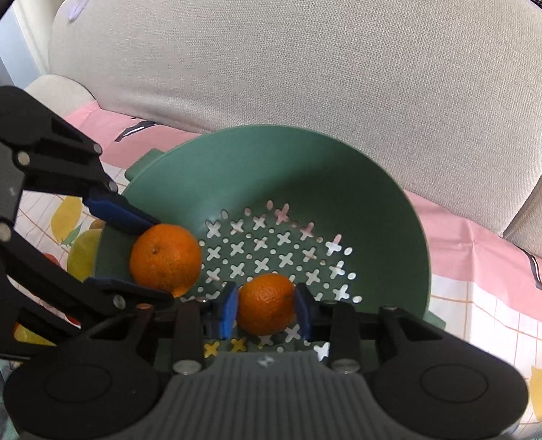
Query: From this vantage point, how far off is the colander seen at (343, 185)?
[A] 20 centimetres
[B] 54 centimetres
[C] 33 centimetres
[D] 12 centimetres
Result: A
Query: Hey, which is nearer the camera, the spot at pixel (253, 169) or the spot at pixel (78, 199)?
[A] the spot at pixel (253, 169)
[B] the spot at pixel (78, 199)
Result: A
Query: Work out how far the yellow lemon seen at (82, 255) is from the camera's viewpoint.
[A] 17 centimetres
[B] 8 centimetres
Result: A
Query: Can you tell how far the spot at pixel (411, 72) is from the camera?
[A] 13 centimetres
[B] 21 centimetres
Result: B
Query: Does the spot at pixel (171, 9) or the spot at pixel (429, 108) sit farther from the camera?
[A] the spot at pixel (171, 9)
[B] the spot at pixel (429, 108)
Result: A
